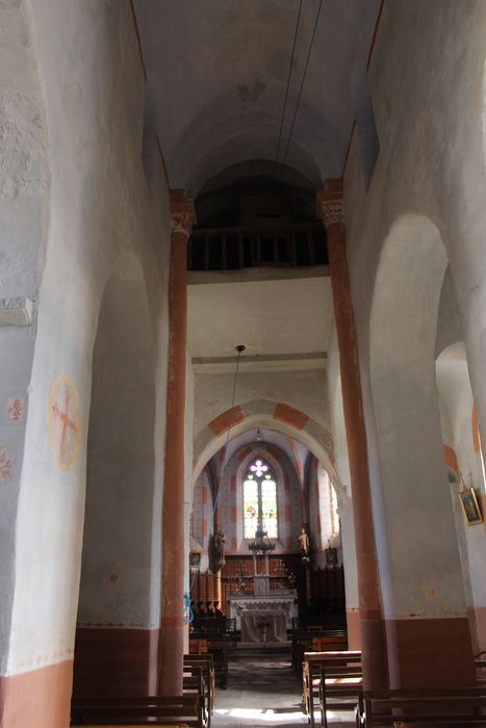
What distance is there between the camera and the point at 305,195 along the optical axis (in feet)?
40.4

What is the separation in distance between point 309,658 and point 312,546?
43.3ft

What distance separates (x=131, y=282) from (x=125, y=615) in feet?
11.8

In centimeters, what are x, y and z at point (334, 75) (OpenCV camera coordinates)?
(121, -382, 839)

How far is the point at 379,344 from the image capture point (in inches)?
291

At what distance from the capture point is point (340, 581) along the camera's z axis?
19.7m

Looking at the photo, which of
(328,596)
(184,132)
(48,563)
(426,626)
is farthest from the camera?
(328,596)

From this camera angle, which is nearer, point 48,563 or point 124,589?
point 48,563

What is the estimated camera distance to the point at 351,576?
12.3 m

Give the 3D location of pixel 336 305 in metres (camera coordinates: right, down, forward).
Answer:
(1.26, -0.79, 8.56)

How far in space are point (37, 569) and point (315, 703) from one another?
23.3ft

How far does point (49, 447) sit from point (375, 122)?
5.45m

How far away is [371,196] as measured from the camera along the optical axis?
23.5ft

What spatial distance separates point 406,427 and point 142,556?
3.28 metres

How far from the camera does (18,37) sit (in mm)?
3578

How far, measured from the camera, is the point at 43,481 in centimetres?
374

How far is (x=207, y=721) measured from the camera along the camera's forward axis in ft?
23.2

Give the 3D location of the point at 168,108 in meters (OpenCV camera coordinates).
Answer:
(-1.00, -3.42, 8.51)

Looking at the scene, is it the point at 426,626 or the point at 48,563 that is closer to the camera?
the point at 48,563

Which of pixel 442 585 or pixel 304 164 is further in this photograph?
pixel 304 164

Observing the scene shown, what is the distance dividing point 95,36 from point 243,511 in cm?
1972

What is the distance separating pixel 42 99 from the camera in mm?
3854

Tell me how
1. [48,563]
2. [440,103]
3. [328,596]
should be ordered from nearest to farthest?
[48,563]
[440,103]
[328,596]
